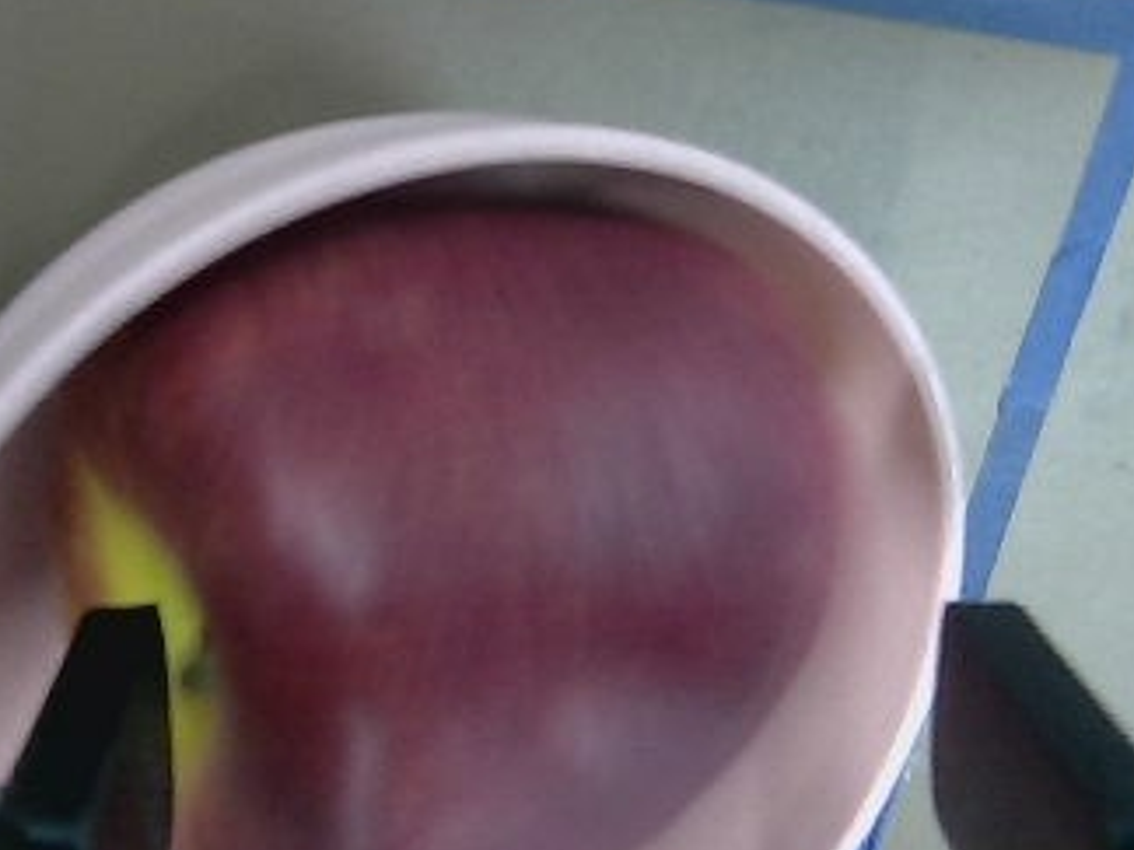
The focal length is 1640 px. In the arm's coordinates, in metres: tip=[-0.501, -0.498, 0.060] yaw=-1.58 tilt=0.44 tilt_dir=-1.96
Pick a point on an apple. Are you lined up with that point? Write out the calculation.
Apple: at (463, 480)
Going straight down, the gripper lands at: (540, 666)
Error right in the image ≈ -0.005 m
Error up in the image ≈ 0.019 m
Image right, in the arm's axes = (cos(yaw), sin(yaw)) = (cos(-1.58), sin(-1.58)) = (-0.009, -1.000)
Image up, in the arm's axes = (-sin(yaw), cos(yaw)) = (1.000, -0.009)
Move = error right * image right + error up * image up = -0.005 * (-0.009, -1.000) + 0.019 * (1.000, -0.009) = (0.019, 0.005) m
Goal = tip + move = (-0.501, -0.498) + (0.019, 0.005) = (-0.482, -0.493) m
Distance to move = sqrt(0.019^2 + 0.005^2) = 0.01965 m
Lined up (within 0.02 m)? 0.01965 < 0.02, so yes
